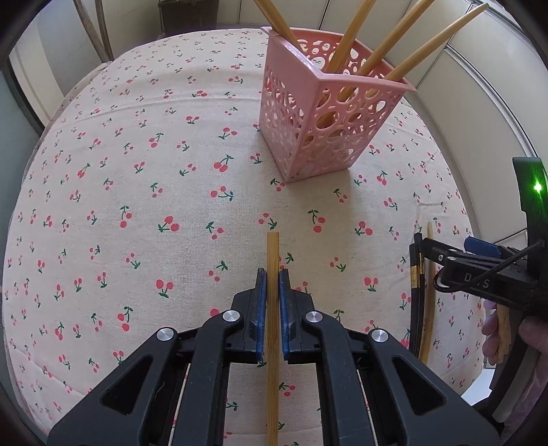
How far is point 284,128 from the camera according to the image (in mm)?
132

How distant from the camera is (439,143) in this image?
0.615m

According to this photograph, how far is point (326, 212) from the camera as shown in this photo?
0.532 ft

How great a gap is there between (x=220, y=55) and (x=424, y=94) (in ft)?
2.913

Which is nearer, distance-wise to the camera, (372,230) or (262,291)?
(262,291)

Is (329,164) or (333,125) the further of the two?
(329,164)

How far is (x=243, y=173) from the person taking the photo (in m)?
0.163

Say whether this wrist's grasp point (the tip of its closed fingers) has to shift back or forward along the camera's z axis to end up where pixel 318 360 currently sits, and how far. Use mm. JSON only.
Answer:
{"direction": "back", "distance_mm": 69}

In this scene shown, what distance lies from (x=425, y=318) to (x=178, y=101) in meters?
0.329

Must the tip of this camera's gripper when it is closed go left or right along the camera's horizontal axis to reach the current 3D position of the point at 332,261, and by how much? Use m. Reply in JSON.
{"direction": "right", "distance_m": 0.042}

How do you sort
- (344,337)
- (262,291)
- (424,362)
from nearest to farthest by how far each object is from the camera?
(344,337) < (262,291) < (424,362)

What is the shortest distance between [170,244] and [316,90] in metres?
0.130

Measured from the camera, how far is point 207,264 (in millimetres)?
135

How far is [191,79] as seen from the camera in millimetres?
196

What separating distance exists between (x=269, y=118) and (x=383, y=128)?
0.510 ft

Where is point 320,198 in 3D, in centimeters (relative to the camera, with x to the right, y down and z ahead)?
(3.7, -2.0, 16.5)

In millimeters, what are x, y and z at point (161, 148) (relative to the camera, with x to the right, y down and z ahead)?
(-100, -68, 160)

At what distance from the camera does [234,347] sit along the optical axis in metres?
0.062

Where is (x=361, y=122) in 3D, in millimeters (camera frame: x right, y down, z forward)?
(56, -65, 117)

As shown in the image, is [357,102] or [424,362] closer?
[357,102]

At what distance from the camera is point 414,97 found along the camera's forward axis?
68.8 centimetres

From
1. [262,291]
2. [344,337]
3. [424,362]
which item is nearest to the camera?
[344,337]

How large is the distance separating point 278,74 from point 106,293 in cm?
19.2

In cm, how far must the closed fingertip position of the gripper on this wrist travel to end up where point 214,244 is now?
4.7

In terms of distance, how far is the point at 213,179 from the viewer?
15.7cm

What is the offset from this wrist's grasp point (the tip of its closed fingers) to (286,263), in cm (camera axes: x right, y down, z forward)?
(0.9, -0.8, 1.3)

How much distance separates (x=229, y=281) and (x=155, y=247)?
0.059 m
